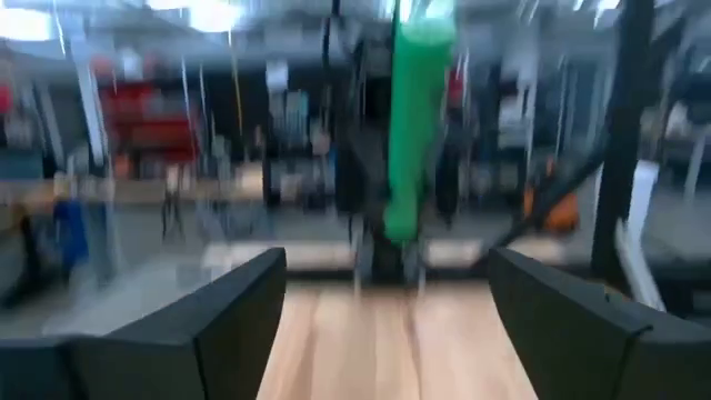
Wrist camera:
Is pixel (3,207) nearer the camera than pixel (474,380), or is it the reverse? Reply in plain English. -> Closer: pixel (474,380)
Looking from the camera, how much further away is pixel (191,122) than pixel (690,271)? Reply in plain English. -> Estimated 10.0 feet.
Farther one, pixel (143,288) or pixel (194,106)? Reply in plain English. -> My answer is pixel (194,106).
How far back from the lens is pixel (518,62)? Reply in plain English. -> Approximately 11.2 feet.
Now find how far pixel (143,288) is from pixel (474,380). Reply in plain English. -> Straight line: 1.5 feet.
